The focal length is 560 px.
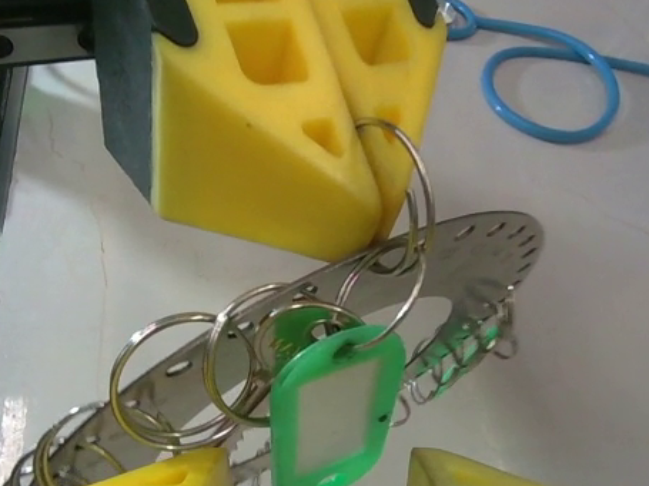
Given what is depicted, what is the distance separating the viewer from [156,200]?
0.092 m

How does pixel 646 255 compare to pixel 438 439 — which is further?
pixel 646 255

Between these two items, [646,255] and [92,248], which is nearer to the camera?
[92,248]

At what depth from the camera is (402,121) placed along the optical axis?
0.089 meters

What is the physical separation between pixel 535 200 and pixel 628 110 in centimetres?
15.5

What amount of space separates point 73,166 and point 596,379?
1.084 ft

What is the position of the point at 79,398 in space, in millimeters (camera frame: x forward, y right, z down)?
(256, -115, 73)

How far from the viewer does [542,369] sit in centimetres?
30.5

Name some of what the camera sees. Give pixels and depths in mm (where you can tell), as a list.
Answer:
- green key (337, 421): 101 mm
- keyring (471, 257)

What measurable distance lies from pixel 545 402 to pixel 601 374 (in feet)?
0.137

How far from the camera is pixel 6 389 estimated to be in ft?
0.832

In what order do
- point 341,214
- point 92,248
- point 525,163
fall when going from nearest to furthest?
point 341,214
point 92,248
point 525,163

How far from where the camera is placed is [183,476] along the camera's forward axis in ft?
0.255

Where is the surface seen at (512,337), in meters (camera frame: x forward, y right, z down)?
(0.310, 0.104, 0.052)

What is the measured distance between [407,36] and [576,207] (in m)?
0.336

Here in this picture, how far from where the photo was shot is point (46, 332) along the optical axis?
27.4cm

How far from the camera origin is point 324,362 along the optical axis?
9.4 centimetres

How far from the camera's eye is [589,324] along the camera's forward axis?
32.8 centimetres
